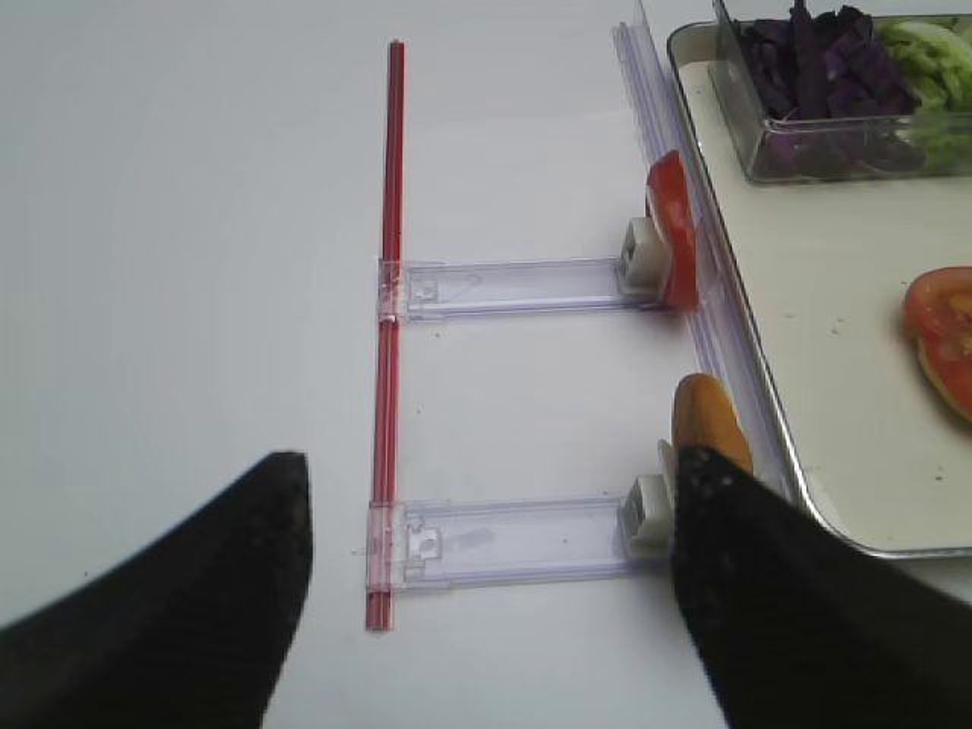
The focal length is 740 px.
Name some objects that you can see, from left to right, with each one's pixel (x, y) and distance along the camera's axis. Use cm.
1. red rod: [378, 603]; 31.9 cm
2. clear plastic rail: [409, 290]; 41.3 cm
3. clear plastic rail: [419, 545]; 33.3 cm
4. white plastic block: [646, 260]; 38.2 cm
5. white plastic block: [647, 517]; 29.7 cm
6. tomato slice: [669, 204]; 36.6 cm
7. clear plastic container: [770, 151]; 43.7 cm
8. purple cabbage: [802, 67]; 46.6 cm
9. white tray: [825, 271]; 41.7 cm
10. green lettuce: [936, 58]; 47.5 cm

